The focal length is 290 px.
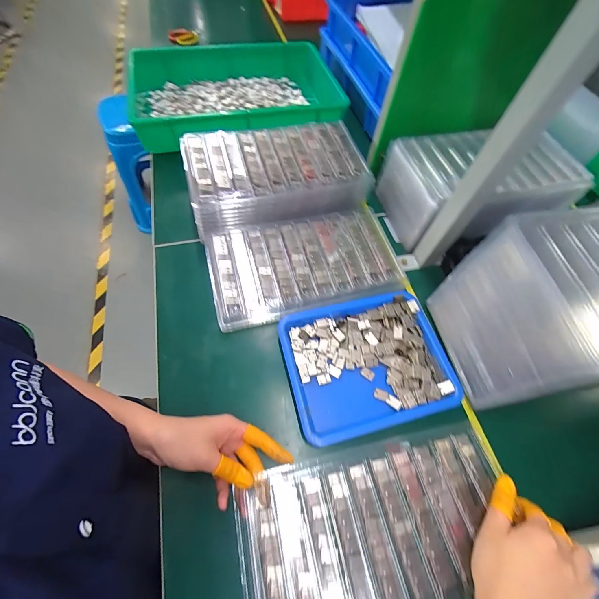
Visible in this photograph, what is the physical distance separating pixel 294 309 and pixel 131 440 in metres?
0.248

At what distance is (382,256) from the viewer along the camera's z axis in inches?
19.16

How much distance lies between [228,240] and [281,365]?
220mm

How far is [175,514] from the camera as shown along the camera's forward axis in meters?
0.315

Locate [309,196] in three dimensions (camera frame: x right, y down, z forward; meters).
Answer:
(0.017, -0.170, 0.485)

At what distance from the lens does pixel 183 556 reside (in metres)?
0.296

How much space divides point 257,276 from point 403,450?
0.992ft

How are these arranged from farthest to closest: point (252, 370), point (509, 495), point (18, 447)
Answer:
point (252, 370)
point (509, 495)
point (18, 447)

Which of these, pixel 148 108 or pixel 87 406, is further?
pixel 148 108

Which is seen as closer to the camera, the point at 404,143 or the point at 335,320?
the point at 335,320

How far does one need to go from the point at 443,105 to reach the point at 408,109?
9.1 cm

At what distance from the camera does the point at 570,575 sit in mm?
256

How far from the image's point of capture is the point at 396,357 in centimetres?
41.1

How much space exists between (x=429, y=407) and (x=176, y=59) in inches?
34.98

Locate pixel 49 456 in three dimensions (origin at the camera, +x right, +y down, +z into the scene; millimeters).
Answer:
(-178, 112, 210)

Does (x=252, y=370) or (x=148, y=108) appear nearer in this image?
(x=252, y=370)

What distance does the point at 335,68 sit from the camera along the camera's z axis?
0.743 metres

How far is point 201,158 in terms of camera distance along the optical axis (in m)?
0.477

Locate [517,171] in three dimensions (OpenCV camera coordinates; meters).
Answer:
(0.319, -0.187, 0.429)

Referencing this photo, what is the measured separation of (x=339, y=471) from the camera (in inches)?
13.64

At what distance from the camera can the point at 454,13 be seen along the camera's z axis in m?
0.448

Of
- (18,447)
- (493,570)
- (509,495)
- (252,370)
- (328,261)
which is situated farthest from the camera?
(328,261)

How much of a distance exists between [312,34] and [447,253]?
0.837 metres
